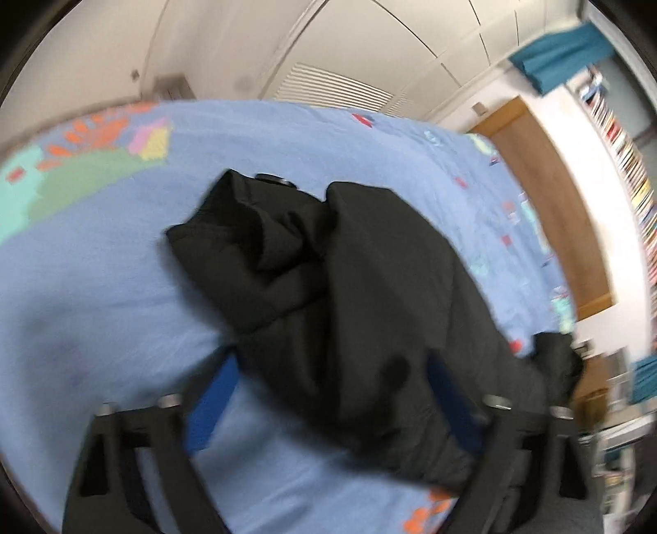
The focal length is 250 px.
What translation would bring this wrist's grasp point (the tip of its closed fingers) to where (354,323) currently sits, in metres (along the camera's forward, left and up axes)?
(-0.013, -0.010, 0.015)

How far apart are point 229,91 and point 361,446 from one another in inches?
30.45

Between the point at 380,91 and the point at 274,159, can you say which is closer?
the point at 274,159

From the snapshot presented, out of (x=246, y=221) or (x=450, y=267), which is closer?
(x=246, y=221)

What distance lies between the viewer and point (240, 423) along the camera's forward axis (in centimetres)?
10.3

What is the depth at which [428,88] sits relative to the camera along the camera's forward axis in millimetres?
1029

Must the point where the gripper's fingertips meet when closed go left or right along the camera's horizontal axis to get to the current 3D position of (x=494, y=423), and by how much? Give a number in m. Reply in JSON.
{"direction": "right", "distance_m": 0.050}

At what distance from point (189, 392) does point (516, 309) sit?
609mm

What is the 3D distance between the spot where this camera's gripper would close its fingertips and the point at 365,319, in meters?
0.03

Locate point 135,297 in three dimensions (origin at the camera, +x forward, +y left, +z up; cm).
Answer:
(9.4, 9.3, -0.7)

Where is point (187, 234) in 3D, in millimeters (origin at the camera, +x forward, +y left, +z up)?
(116, 75, 25)

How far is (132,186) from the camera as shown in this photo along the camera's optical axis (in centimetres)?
12.5

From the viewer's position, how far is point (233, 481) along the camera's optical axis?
0.288 ft

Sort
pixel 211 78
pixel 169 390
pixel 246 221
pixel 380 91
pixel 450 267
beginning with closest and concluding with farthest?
1. pixel 169 390
2. pixel 246 221
3. pixel 450 267
4. pixel 211 78
5. pixel 380 91

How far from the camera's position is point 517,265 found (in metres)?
0.62

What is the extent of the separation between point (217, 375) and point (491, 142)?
185.6 cm

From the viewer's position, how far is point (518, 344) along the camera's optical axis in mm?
403

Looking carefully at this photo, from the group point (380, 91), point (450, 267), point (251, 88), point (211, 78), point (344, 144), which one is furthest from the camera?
point (380, 91)

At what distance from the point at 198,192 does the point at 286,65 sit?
25.31 inches

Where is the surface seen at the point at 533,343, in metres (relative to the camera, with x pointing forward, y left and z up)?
(0.474, -0.501, -0.154)

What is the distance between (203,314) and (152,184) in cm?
10.4

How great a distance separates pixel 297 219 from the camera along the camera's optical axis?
13.1 centimetres

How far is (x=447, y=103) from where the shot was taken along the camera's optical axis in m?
1.33

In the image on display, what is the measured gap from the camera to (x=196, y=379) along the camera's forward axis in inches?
3.16

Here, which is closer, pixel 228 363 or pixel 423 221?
pixel 228 363

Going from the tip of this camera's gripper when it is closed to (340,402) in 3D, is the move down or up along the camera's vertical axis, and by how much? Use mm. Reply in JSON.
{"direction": "down", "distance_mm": 19}

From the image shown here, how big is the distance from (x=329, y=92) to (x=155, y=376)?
96.5 centimetres
